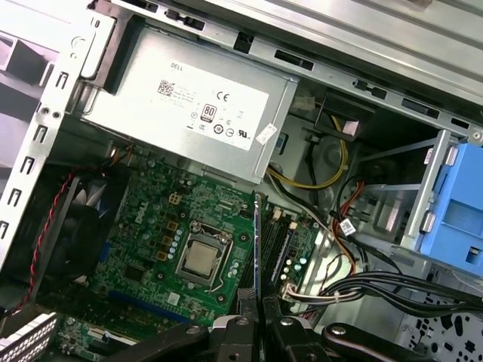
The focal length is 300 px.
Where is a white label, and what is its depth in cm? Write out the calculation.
Pixel: (216, 107)
Edges: (157, 87), (259, 122)
Apparent size = sqrt((259 - 157)^2 + (122 - 87)^2) = 108 px
Physical size ≈ 7.5 cm
Depth = focal length * physical size / apparent size = 300 * 7.5 / 108 = 20.8 cm
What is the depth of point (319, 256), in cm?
35.0
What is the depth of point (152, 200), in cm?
34.8
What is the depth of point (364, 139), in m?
0.340
